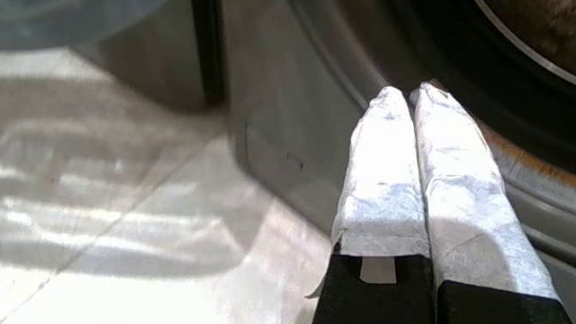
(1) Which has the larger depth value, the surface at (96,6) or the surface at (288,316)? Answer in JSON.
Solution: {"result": "surface at (288,316)"}
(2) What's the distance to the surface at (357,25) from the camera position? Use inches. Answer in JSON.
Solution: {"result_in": 19.0}
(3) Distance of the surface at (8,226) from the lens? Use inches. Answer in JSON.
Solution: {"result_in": 30.6}
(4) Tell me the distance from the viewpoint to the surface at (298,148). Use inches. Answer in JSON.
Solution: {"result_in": 25.4}
